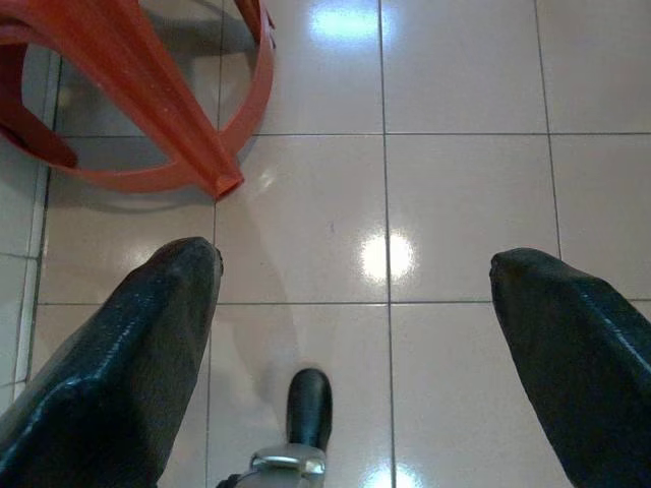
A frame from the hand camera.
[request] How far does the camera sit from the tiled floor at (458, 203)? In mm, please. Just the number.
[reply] 709
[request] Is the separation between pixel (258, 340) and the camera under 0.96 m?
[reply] Yes
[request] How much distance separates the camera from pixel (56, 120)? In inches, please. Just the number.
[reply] 28.5
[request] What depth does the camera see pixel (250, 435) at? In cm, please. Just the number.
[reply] 63.6
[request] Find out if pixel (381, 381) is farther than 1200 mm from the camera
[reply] No
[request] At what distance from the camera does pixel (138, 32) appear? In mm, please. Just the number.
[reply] 390
